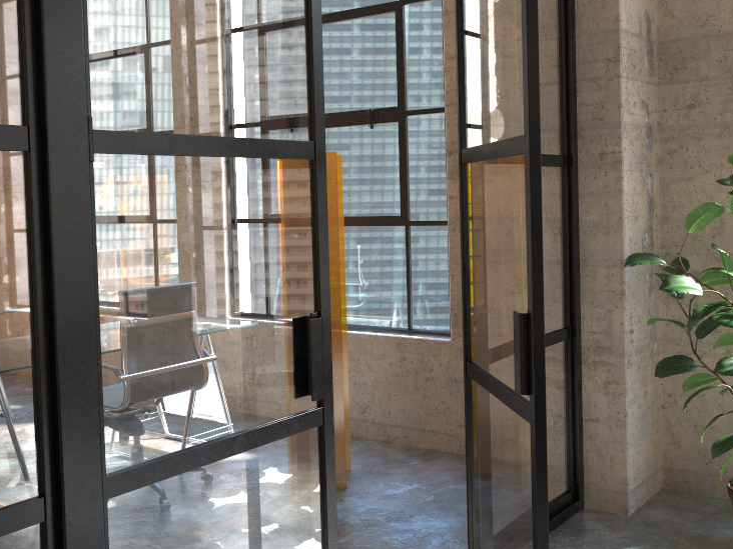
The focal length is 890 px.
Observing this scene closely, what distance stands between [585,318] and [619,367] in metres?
0.26

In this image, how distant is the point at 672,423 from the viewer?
415cm

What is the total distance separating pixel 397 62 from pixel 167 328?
10.6ft

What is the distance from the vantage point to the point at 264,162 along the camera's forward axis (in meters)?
2.35

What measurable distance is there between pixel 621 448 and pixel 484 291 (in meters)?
1.36

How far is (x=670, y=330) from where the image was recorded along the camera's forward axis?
412 centimetres

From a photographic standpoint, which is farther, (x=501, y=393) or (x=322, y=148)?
(x=501, y=393)

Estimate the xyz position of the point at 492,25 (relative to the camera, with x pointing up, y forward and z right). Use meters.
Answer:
(0.77, 2.70, 0.39)

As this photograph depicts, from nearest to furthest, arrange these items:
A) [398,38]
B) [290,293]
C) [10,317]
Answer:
1. [10,317]
2. [290,293]
3. [398,38]

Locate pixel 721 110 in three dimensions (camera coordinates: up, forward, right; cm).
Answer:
(73, 388, 159)

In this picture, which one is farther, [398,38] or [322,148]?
[398,38]

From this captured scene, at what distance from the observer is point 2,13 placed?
1755 millimetres

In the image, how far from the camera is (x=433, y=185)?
4930 millimetres

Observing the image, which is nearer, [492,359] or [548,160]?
[492,359]

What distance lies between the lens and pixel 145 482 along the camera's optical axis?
207cm

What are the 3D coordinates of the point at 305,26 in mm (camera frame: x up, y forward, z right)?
(695, 2462, -169)

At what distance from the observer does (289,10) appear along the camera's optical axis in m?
2.41

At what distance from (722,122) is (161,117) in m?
2.77

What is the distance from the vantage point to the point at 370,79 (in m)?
5.13

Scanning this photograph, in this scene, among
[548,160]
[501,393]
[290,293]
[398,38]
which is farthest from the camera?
[398,38]

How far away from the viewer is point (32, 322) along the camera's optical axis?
1.84 meters

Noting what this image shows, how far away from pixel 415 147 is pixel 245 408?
292 centimetres

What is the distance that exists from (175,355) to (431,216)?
298 centimetres
